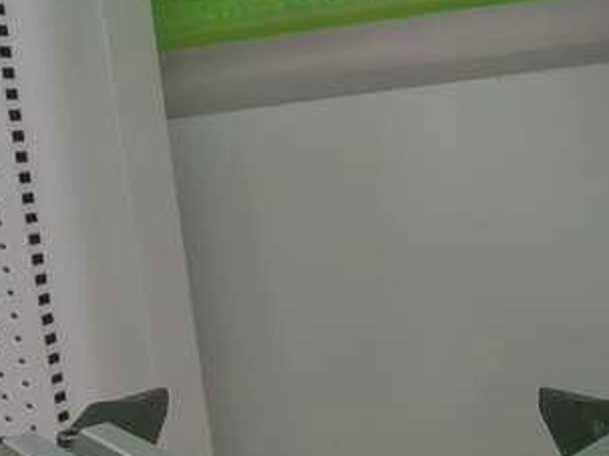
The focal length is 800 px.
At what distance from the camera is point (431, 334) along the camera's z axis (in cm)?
101.1

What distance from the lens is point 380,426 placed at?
1.034 m

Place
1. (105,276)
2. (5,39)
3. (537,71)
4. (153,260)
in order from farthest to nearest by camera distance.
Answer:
(537,71) > (153,260) > (105,276) > (5,39)

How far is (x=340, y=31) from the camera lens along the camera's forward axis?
0.969 m

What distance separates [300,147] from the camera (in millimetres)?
994

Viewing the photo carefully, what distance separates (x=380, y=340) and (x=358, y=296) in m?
0.064

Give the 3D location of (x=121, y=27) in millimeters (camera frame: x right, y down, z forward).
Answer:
(-157, -173, 682)

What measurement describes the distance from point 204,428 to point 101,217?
1.043 ft

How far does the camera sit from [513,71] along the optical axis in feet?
3.131

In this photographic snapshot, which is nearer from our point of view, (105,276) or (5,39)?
(5,39)

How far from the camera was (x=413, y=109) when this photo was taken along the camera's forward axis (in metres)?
0.973

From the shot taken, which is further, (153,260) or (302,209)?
(302,209)

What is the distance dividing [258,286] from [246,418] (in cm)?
18.0

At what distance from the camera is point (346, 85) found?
977 mm

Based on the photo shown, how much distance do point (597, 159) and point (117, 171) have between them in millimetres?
602

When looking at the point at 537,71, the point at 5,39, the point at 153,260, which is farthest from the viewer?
the point at 537,71

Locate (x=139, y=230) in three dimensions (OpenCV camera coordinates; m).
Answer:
(-0.140, 0.002, 0.678)

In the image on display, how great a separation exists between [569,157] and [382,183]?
0.229 metres

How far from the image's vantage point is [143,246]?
2.231 ft

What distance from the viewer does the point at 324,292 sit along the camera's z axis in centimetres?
101.7

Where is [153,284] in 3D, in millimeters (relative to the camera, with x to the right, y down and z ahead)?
(-133, 50, 701)

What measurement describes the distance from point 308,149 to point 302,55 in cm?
11.6

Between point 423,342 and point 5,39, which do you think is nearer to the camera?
point 5,39
